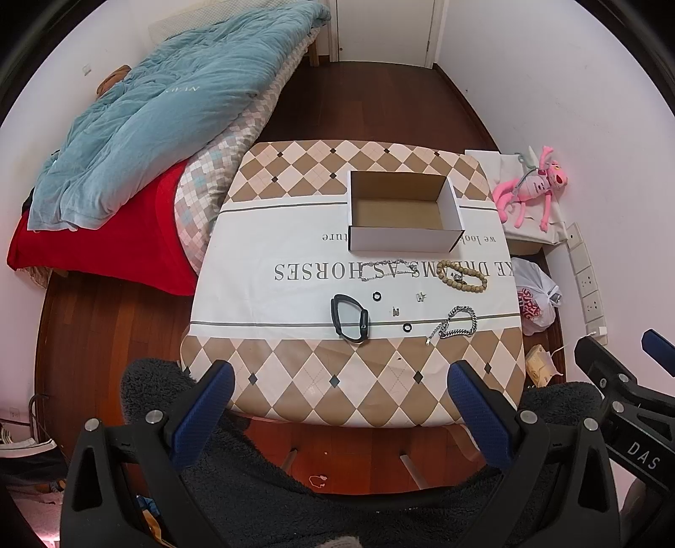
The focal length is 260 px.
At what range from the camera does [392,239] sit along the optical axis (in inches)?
15.46

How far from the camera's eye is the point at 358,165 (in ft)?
1.662

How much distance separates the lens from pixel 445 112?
1340 millimetres

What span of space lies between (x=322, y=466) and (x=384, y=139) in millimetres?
1467

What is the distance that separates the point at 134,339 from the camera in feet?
2.630

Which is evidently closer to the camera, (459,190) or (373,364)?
(373,364)

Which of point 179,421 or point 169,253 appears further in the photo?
point 169,253

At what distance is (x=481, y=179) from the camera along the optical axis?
496 millimetres

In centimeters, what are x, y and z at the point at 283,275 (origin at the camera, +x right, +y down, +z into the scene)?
(-9.0, -1.7, 41.4)

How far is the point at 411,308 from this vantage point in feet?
1.278

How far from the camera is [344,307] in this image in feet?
1.291

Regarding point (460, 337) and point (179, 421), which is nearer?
point (179, 421)

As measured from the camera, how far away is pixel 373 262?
41.9 cm

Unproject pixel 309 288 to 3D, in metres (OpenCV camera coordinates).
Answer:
(-0.047, 0.003, 0.406)

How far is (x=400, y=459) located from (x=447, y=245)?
0.657 meters

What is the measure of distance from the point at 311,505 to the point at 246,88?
2.904 ft

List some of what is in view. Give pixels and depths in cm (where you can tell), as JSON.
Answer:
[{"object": "tabletop", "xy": [295, 260], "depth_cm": 42.4}, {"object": "teal duvet", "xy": [147, 127], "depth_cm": 36.8}, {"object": "chunky silver chain bracelet", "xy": [457, 323]}, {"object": "black band", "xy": [349, 316]}, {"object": "thin silver chain", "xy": [386, 270]}, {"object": "wooden bead bracelet", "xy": [462, 276]}]

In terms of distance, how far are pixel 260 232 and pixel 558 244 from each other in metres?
1.032
